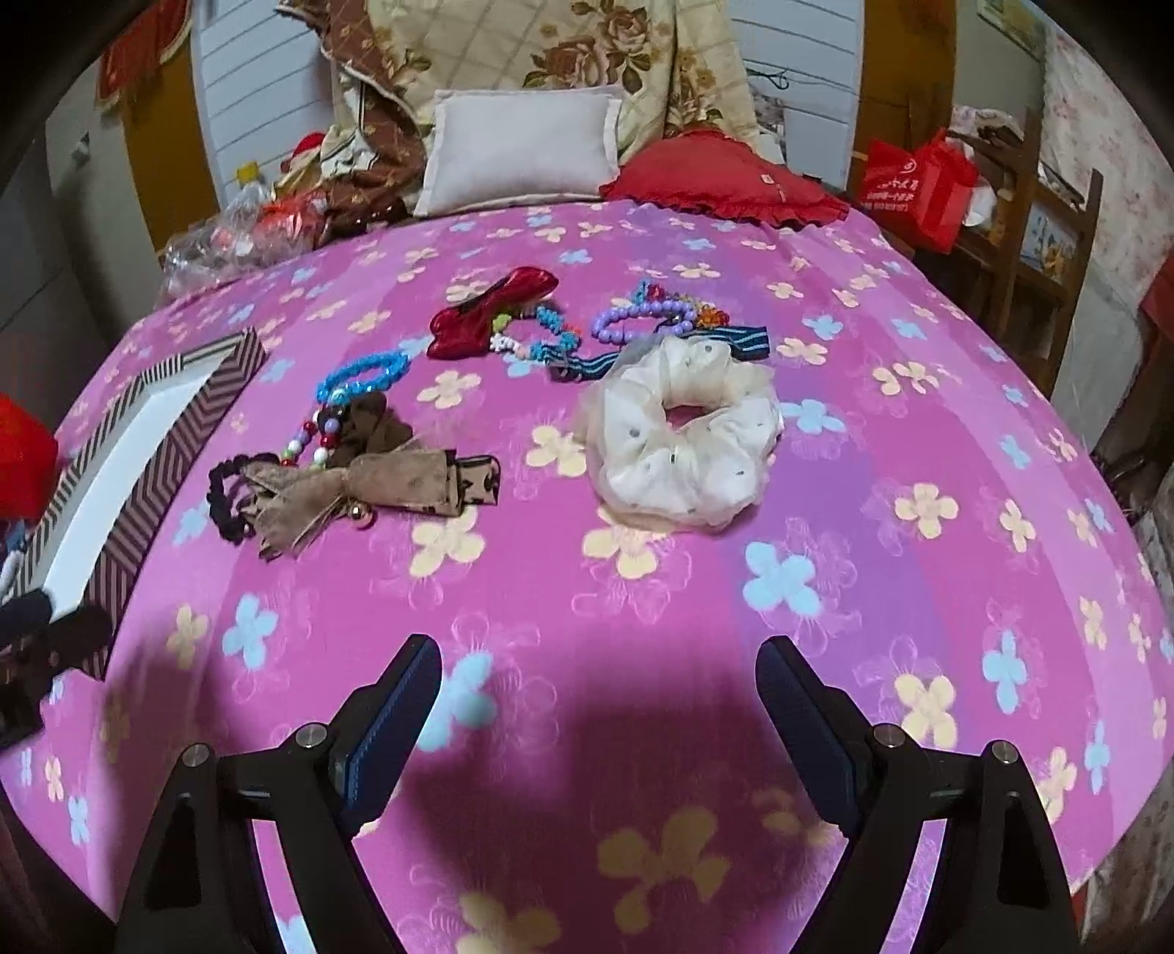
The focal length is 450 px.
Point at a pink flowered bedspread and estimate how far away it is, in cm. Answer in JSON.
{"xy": [601, 789], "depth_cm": 13.6}
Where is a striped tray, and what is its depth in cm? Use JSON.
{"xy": [242, 365], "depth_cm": 29.7}
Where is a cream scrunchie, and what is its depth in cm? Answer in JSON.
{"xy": [698, 475], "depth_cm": 18.8}
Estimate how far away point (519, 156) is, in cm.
66.5
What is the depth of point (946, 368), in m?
0.30
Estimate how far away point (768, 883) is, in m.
0.11
